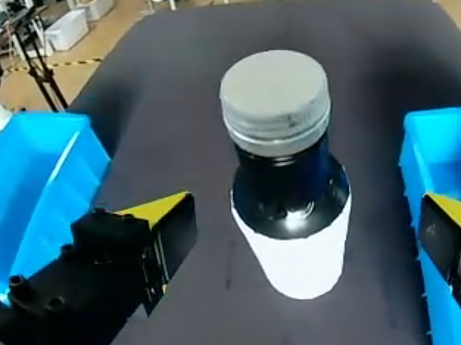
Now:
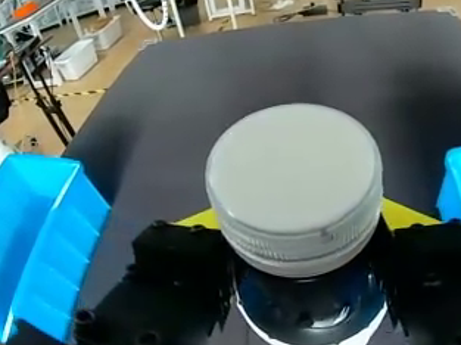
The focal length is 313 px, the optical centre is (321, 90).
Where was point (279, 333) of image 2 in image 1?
[261, 227]
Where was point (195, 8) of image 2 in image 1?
out of view
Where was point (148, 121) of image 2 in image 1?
[146, 85]
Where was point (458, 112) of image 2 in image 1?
[427, 89]
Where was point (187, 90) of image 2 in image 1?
[183, 58]
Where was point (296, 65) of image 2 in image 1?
[283, 39]
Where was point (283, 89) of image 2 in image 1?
hidden
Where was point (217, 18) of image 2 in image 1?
out of view
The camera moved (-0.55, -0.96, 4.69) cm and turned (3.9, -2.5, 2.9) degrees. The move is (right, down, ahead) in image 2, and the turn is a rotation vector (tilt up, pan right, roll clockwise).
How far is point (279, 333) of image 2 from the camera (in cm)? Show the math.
In image 1: (261, 227)
Lens distortion: too large to triangulate
Depth ≈ 8.1 cm
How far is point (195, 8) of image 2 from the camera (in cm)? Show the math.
In image 1: out of view, so can't triangulate
Depth ≈ 264.6 cm
